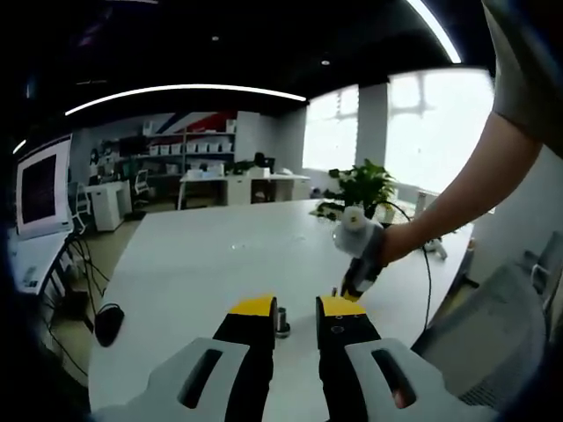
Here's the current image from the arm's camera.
Is the worktop at pixel (202, 264) nearer the camera than the spot at (391, 233) is? -> No
Which sits closer to the camera, the bolt at pixel (282, 322) or the plant at pixel (361, 186), in this frame? -> Going with the bolt.
Which one is more in the foreground, the spot at (252, 142) or the spot at (242, 196)? -> the spot at (242, 196)
Could you tell me how far apart the plant at pixel (361, 186) and the bolt at pixel (282, 322) really are? -> My estimate is 87.6 cm.
Need depth of the spot at (250, 128) from the camera. -> It's 534.6 cm away.
How far away does the spot at (347, 266) sit from the point where this was shot? -> Approximately 57.1 cm.
Checking: how far is the spot at (317, 64) from my camera right now? -> Somewhere near 272.5 cm.
How far away from the viewer does the spot at (378, 307) sit? -> The depth is 38.2 cm.
